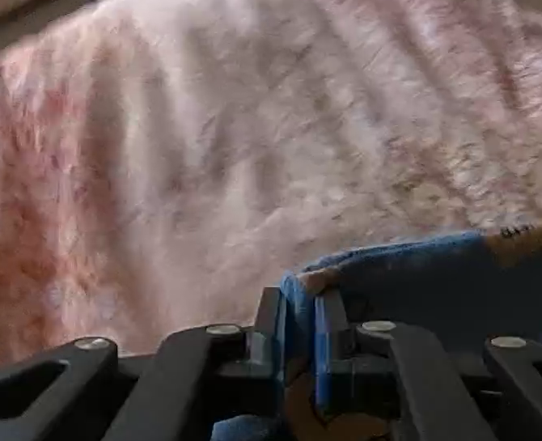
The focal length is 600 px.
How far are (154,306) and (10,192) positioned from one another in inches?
3.10

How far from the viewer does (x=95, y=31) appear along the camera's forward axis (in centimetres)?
27.7

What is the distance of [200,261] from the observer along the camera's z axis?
21.8 cm

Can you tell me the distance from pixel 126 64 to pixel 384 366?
207mm

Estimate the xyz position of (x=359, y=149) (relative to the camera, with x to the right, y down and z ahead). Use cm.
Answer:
(3.7, -3.0, 24.9)

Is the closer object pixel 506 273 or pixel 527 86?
pixel 506 273

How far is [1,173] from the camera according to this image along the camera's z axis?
0.232 metres

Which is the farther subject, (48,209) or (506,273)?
(48,209)

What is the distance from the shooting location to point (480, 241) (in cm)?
17.6

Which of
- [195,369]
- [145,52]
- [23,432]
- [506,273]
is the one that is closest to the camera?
[23,432]

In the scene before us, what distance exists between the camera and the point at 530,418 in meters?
0.077

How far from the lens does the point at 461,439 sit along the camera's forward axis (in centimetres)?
6.9

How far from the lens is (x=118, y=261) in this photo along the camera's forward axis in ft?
0.715

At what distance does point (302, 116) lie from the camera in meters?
0.257

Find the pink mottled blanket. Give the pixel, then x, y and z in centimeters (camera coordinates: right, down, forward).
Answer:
(253, 79), at (-0.8, -6.3, 26.5)

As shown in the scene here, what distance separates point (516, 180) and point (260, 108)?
115 mm

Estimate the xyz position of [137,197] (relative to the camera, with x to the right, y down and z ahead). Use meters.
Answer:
(-0.052, -0.008, 0.231)

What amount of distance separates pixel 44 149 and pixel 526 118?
21.5cm
